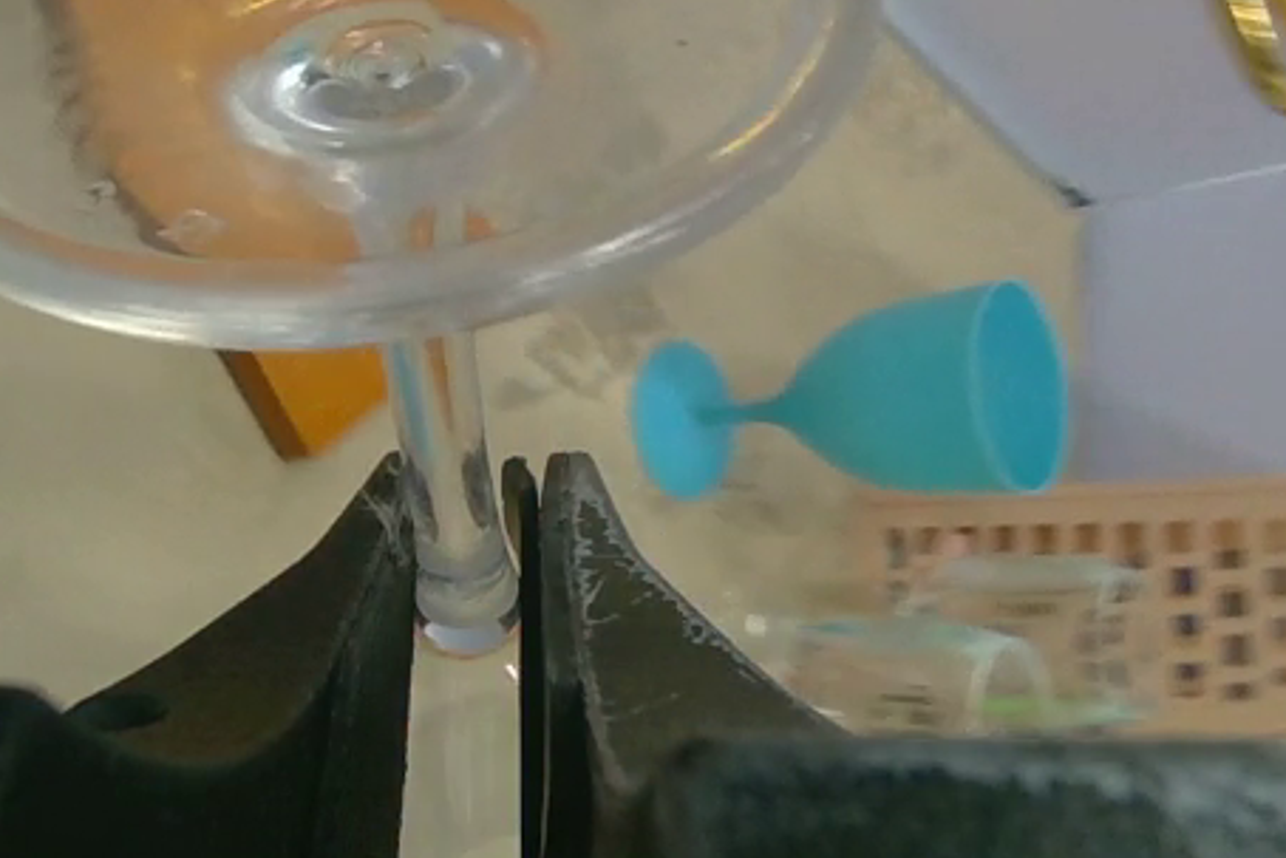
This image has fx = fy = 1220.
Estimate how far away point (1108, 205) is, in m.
1.032
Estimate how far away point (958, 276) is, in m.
0.805
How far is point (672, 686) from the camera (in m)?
0.082
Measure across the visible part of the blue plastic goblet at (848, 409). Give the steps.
Physical size ≈ 18.3 cm
Edges: (635, 440), (1064, 379)
Apparent size = √((1064 − 635)² + (440 − 379)²) = 433 px
